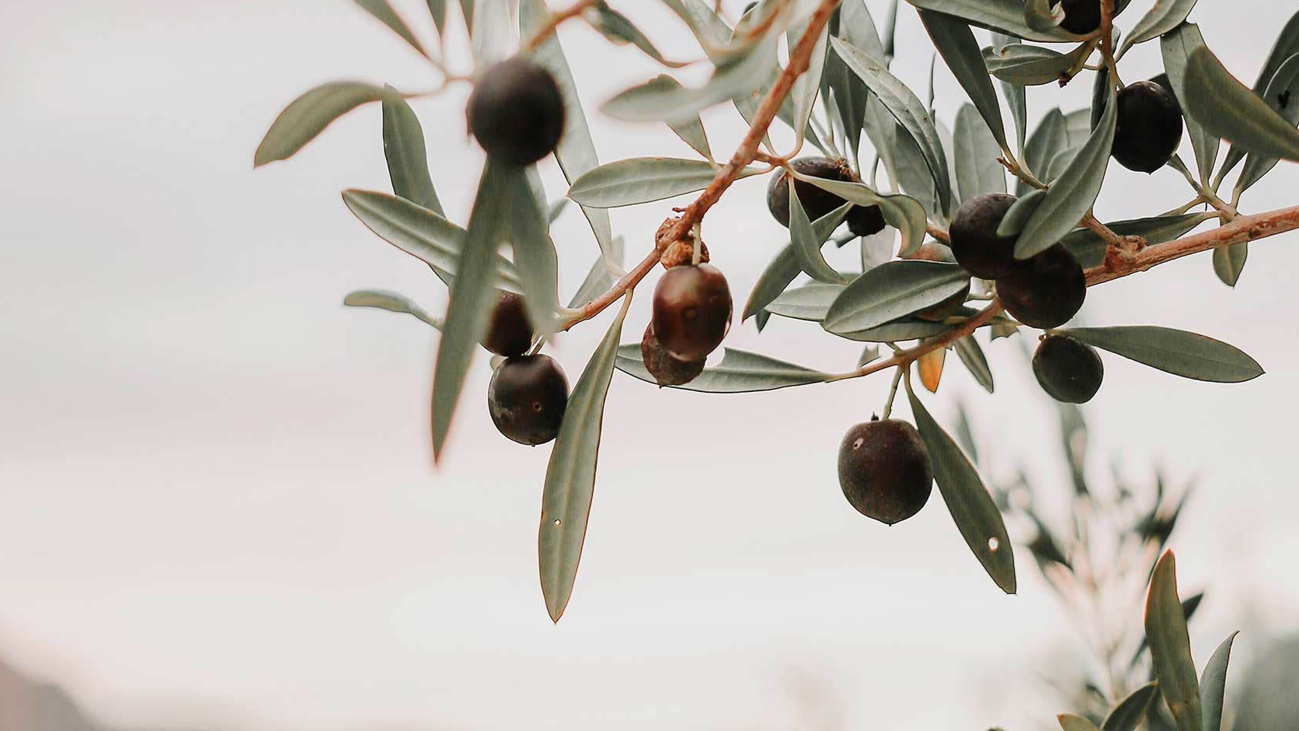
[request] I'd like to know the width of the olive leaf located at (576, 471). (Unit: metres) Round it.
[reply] 0.01 m
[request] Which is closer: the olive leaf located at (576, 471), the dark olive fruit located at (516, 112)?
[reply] the dark olive fruit
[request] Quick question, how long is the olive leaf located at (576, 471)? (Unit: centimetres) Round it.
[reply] 6 cm
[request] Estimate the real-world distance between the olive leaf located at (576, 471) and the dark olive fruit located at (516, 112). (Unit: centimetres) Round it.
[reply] 9 cm
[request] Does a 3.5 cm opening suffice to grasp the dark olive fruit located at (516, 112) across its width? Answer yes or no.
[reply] yes
